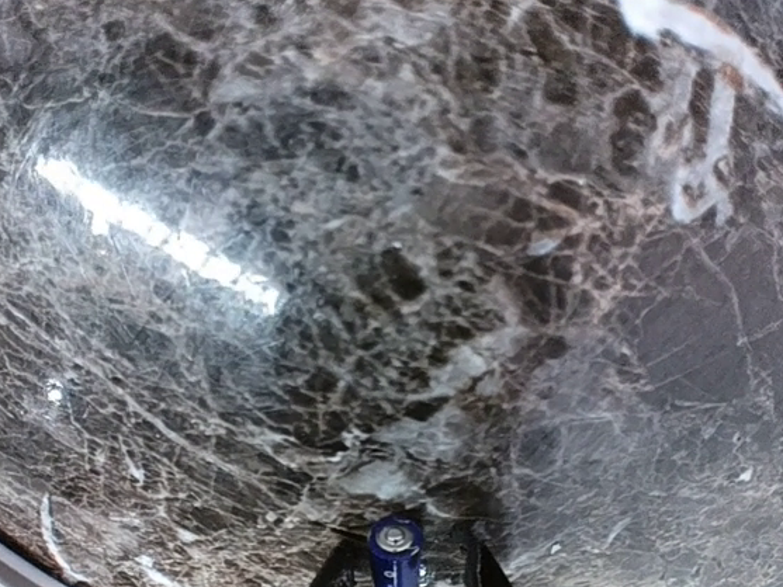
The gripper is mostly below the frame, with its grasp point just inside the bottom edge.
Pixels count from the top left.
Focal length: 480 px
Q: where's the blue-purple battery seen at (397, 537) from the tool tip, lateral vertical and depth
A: Left 2 millimeters, up 13 millimeters, back 3 millimeters.
